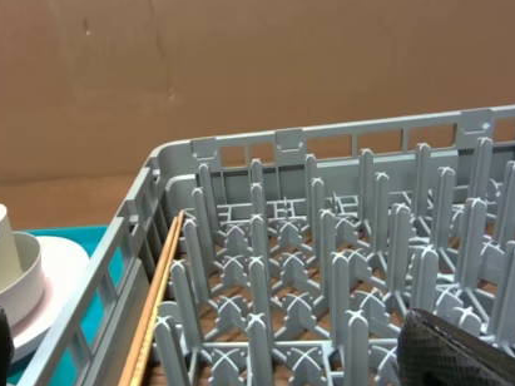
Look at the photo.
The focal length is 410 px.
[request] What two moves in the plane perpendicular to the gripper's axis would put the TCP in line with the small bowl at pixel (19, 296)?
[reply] 16.3 cm to the left and 16.9 cm down
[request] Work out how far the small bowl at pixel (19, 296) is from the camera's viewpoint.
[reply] 35.5 cm
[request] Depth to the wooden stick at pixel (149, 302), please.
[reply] 33.7 cm
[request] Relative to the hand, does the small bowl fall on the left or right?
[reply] left
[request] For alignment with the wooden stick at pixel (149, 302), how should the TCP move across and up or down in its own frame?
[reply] 4.6 cm to the left and 16.2 cm down
